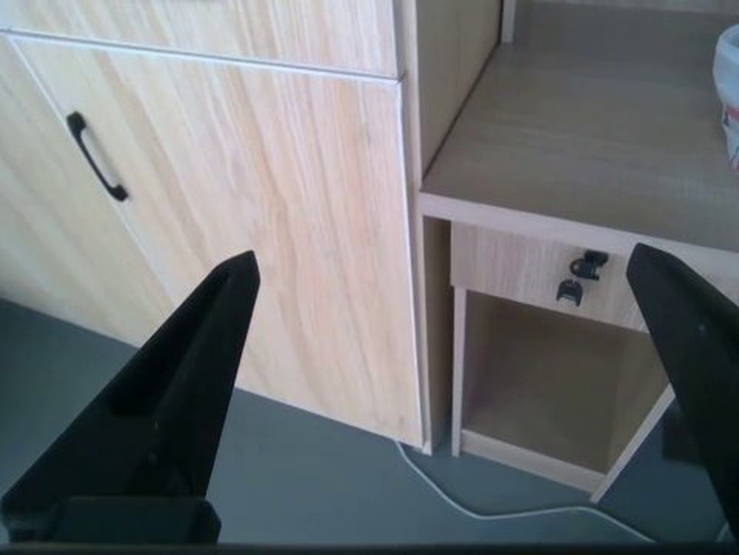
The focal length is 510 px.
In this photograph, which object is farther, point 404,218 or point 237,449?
point 237,449

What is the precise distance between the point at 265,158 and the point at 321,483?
0.69 m

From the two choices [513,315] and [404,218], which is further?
[513,315]

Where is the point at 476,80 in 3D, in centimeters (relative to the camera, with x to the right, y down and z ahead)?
(12.8, -23.1, 59.6)

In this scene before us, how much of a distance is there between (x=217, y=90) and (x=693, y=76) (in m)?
0.52

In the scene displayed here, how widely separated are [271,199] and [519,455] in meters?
0.66

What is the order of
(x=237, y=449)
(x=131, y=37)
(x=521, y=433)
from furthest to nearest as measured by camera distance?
(x=237, y=449) → (x=521, y=433) → (x=131, y=37)

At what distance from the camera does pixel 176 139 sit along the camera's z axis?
1.841 ft

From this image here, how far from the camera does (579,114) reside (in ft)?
1.76

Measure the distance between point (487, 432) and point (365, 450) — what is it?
0.25 m

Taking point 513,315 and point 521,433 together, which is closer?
point 521,433

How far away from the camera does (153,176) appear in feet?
2.06

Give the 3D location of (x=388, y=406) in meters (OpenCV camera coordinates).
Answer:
(0.036, 0.220, 0.853)

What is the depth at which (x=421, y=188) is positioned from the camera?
486 mm

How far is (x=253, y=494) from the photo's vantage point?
3.212 feet

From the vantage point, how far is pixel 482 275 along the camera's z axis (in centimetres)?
54.9

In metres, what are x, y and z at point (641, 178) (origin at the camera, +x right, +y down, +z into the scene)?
(0.258, -0.093, 0.467)

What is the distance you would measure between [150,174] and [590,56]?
1.823 feet

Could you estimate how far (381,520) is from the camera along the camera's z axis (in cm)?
93.2

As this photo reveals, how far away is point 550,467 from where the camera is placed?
903mm

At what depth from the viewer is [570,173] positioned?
1.575 feet

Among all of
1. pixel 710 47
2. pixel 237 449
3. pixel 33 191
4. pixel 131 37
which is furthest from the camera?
pixel 237 449

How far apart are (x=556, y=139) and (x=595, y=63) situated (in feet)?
0.54
